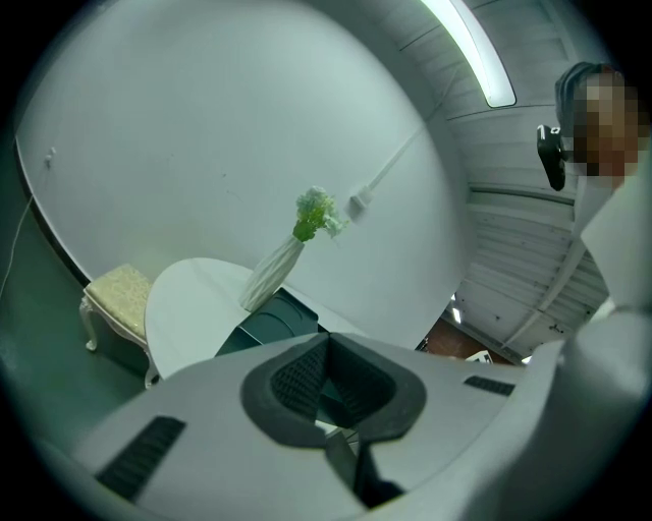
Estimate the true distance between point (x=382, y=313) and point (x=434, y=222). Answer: 85.0 cm.
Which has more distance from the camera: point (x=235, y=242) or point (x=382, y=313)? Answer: Point (x=382, y=313).
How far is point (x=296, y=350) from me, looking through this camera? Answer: 8.1 cm.
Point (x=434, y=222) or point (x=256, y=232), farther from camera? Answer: Point (x=434, y=222).
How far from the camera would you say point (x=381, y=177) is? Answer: 77.0 cm.
